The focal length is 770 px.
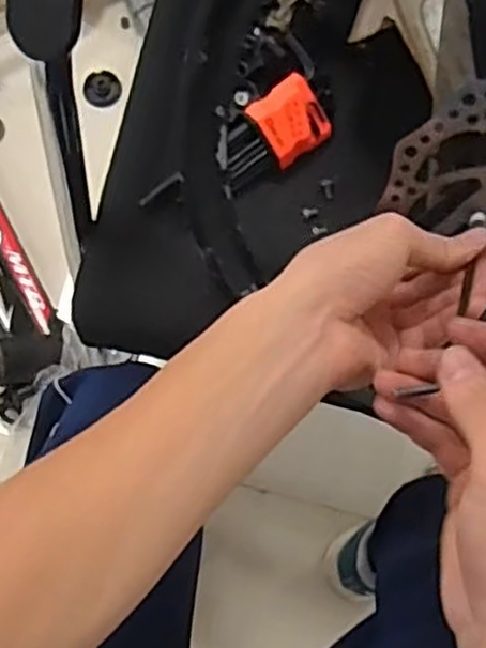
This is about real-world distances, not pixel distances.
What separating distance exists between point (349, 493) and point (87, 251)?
0.53 meters

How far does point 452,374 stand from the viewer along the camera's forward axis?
331mm

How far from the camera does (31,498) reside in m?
0.29

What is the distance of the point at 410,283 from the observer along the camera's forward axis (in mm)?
428

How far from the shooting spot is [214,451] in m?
0.33

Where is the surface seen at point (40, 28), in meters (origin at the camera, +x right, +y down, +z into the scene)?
(-0.124, -0.176, 0.487)

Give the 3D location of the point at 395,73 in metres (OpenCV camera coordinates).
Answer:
(0.119, -0.195, 0.667)

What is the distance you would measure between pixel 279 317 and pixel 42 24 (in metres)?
0.26

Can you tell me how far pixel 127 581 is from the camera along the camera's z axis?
0.30 metres

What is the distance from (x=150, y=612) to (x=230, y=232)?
0.26 m

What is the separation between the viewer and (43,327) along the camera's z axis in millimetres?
1008

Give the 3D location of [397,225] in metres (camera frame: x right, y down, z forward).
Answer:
(0.071, -0.044, 0.380)

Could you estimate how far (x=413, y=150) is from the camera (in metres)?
0.44

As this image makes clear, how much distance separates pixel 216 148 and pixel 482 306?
0.21 m

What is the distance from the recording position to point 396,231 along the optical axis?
37.7 cm

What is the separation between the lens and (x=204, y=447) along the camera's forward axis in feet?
1.06

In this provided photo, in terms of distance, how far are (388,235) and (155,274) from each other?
307 millimetres
